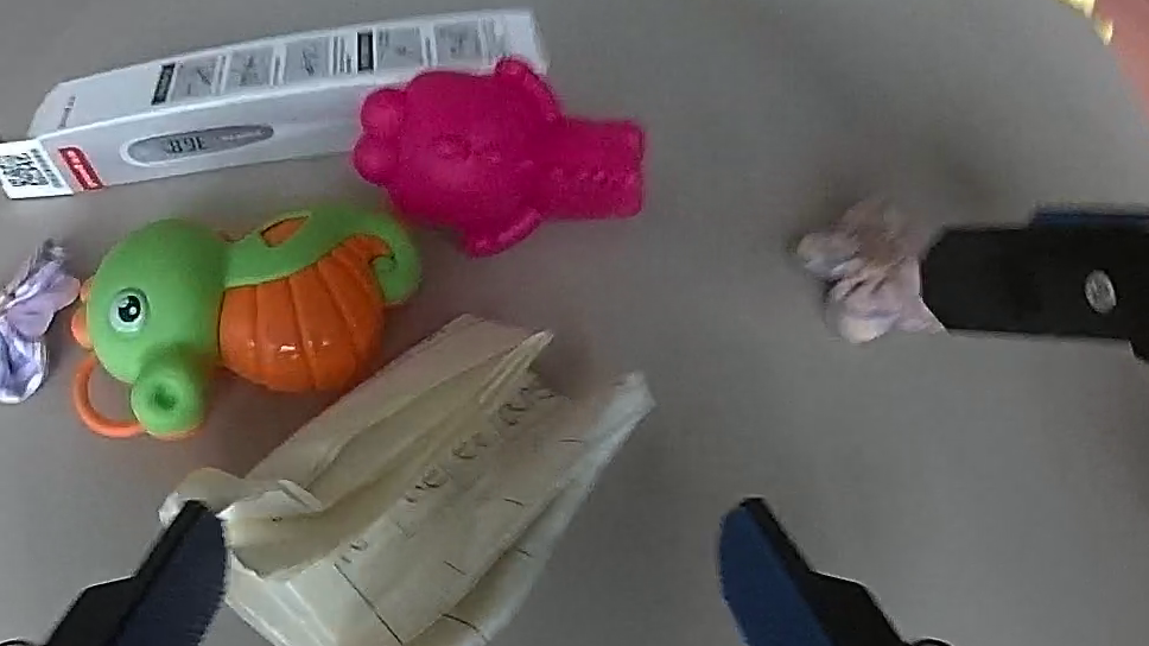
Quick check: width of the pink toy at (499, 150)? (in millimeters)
approximately 42mm
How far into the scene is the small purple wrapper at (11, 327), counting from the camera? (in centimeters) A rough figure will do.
approximately 15cm
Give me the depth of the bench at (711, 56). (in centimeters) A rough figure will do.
approximately 23cm
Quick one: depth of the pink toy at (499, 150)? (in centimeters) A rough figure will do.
approximately 16cm
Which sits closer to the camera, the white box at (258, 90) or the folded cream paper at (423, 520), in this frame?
the folded cream paper
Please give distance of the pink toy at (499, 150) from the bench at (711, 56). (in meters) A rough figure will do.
approximately 0.12m
